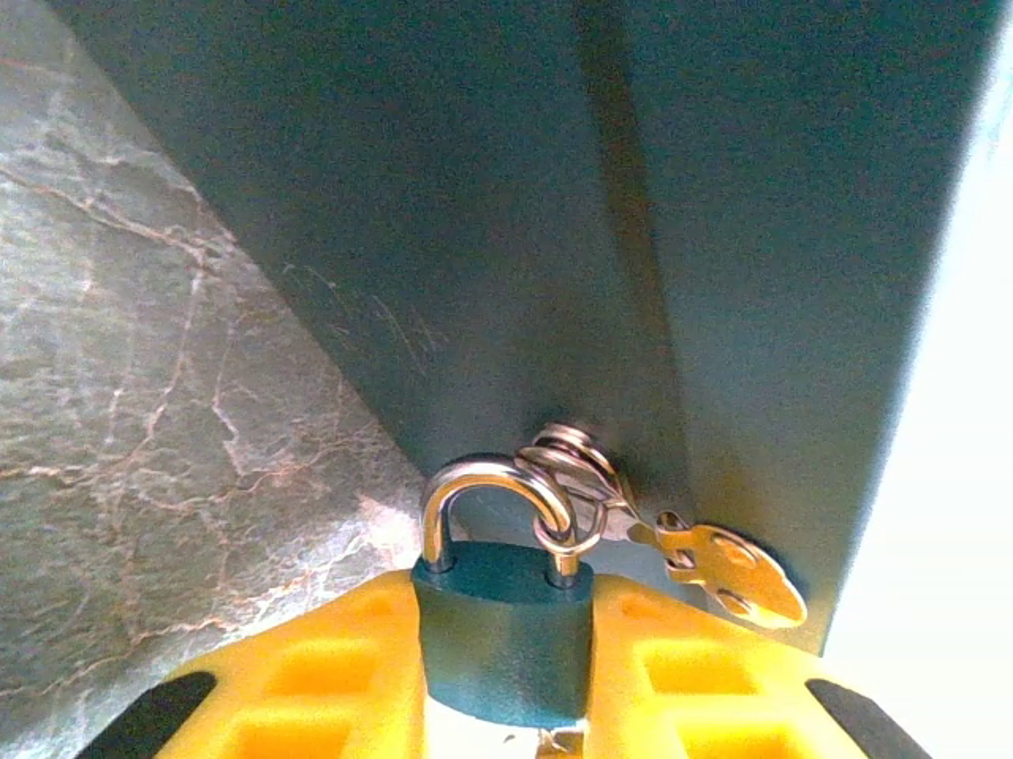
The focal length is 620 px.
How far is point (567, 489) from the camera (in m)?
0.078
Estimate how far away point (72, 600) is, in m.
0.074
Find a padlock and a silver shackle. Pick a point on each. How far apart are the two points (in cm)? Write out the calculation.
Padlock: pixel (504, 609), depth ≈ 7.9 cm
Silver shackle: pixel (491, 470), depth ≈ 7.7 cm
Offset in the image plane ≈ 1.8 cm
Depth offset = 7.9 − 7.7 = 0.2 cm
Straight-line distance = √(offset in the image plane² + depth offset²) = √(1.8² + 0.2²) = 1.8 cm
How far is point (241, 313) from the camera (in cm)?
8.2
